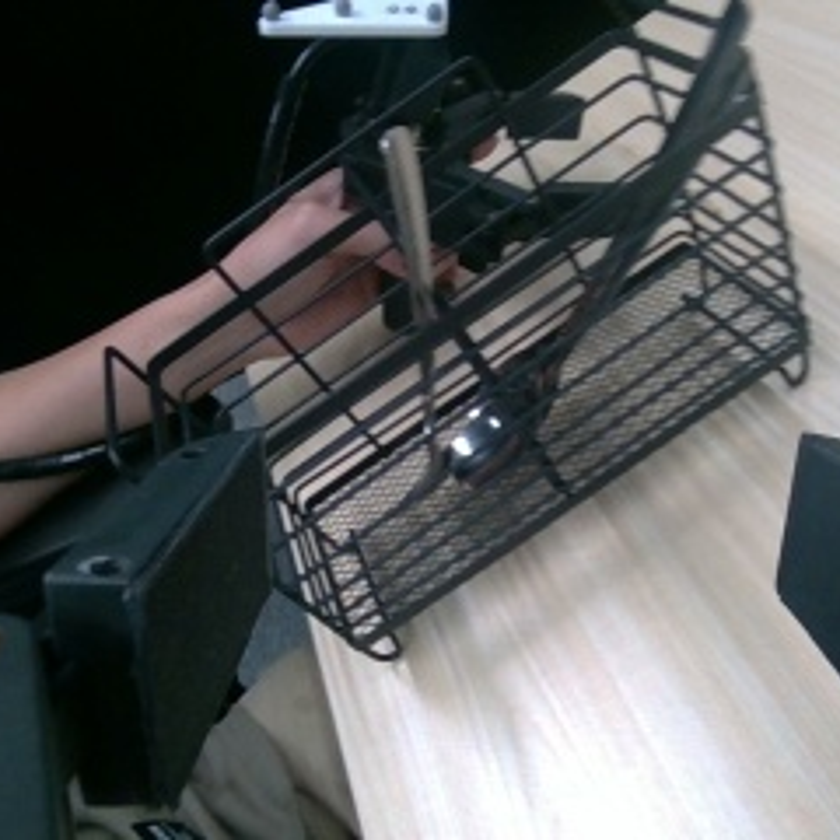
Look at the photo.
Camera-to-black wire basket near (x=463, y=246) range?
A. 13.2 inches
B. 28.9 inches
A.
